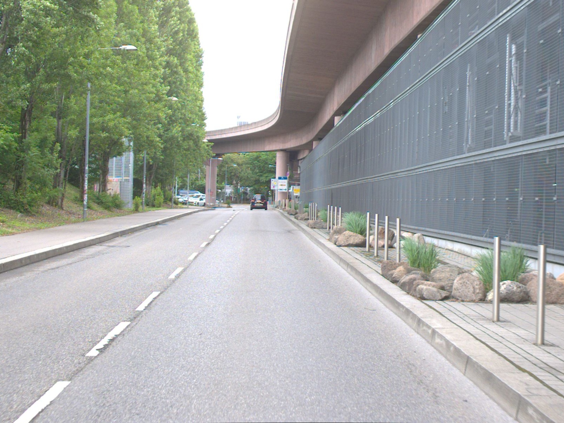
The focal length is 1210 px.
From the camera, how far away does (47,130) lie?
5440 cm

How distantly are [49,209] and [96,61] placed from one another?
772 centimetres

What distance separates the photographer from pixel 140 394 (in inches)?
366

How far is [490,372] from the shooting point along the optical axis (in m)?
9.60

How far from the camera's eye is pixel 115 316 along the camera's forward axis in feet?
50.3

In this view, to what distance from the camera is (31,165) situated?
51837 millimetres

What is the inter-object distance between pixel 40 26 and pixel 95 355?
101ft

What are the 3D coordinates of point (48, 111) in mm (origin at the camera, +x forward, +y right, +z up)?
(52751, -10169, 4335)

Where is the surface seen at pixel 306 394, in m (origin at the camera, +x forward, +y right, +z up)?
(9.32, 0.19, -1.41)

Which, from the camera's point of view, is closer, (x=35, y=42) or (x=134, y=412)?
(x=134, y=412)

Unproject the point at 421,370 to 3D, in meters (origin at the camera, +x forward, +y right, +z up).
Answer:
(10.70, 1.24, -1.40)

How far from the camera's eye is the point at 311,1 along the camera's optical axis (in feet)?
182

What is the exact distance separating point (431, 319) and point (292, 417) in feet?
17.0

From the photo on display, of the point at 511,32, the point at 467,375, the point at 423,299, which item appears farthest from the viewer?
the point at 511,32

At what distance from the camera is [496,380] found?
9266 millimetres

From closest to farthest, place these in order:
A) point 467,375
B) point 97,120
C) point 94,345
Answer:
point 467,375
point 94,345
point 97,120

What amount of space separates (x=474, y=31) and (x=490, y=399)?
64.9 feet

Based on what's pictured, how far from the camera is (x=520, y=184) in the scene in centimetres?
2234

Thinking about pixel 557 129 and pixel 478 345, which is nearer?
pixel 478 345

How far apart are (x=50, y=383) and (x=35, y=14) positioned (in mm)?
30925

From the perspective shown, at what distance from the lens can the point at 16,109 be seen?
4549 centimetres

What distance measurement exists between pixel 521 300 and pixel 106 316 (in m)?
5.22

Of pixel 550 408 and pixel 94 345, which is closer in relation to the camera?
pixel 550 408
